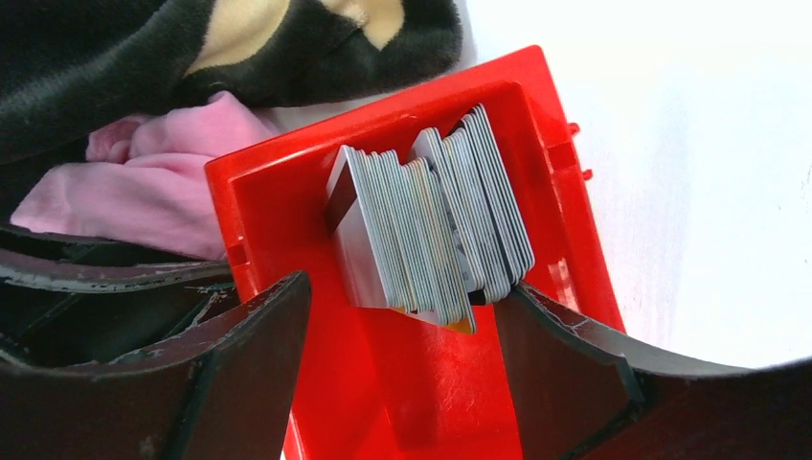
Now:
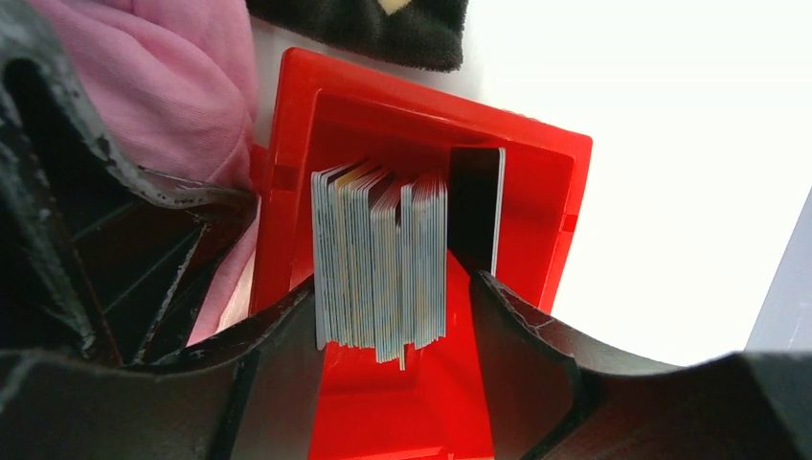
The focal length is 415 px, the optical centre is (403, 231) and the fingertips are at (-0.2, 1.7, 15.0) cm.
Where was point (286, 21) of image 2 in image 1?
[302, 100]
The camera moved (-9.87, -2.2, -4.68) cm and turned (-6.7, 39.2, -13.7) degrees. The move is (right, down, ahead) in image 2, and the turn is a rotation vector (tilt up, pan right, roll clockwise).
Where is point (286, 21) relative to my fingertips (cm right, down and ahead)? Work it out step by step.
In image 1: (302, 100)
Lens distortion: small
Without the rotation = (302, 100) rotated by (6.7, -39.2, 13.7) degrees = (-85, -135)
Parallax in x = -85 - 286 = -371 px
Pixels from centre = -85 - 403 = -488 px
Depth = (focal length × move right - pixels from centre × move ahead) / parallax = (415 × (-9.87) - (-488) × (-4.68)) / (-371) = (-4096.05 - 2283.84) / (-371) = -6379.89 / (-371) = 17.2 cm
Right of the camera = (x - centre x) × depth / focal length = (286 - 403) × 17.2 / 415 = -4.8 cm
Down from the camera = (y - centre y) × depth / focal length = (21 - 231) × 17.2 / 415 = -8.7 cm
From the fingertips = (right, down, depth) - fingertips = (-4.8, -8.7, 17.2) - (-0.2, 1.7, 15.0) = (-4.6, -10.4, 2.2) cm
Between the fingers? no
